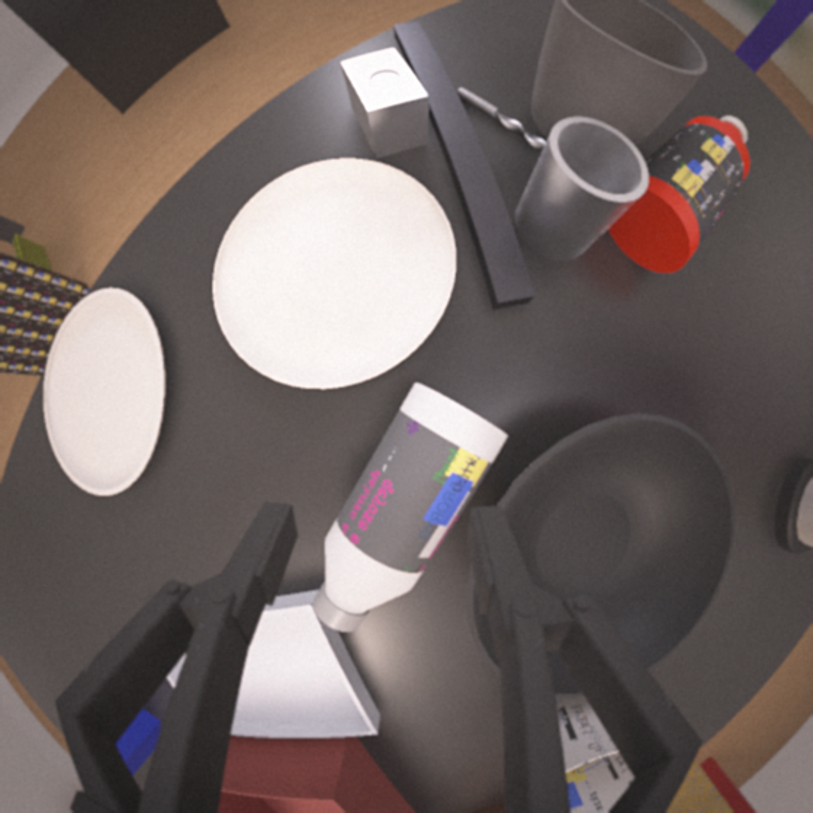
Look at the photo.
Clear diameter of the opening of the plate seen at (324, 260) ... 14.7 cm
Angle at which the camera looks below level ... 87 degrees
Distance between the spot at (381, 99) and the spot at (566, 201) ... 12.3 cm
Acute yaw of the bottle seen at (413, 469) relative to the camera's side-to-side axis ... 60 degrees
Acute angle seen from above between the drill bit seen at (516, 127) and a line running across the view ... 44 degrees
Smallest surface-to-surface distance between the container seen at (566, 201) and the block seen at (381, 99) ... 7.6 cm
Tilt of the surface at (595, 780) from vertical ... 6 degrees
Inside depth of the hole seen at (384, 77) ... 0.3 cm
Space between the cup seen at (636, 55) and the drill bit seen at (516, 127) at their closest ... 1.0 cm
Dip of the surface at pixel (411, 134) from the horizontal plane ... 90 degrees
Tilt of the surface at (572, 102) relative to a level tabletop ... 87 degrees
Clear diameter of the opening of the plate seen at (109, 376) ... 15.1 cm
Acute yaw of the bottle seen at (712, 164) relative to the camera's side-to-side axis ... 44 degrees
